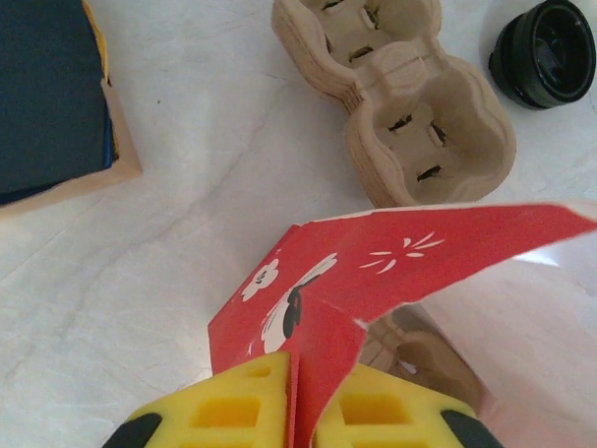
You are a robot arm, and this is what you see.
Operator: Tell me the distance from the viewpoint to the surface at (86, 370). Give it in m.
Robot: approximately 0.309 m
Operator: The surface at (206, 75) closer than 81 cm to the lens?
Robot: yes
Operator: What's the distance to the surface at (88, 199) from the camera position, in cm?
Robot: approximately 31.5 cm
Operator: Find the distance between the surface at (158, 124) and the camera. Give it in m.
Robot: approximately 0.325 m
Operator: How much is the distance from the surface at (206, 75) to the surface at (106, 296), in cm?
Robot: approximately 20.5 cm
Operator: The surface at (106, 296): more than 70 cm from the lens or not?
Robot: no
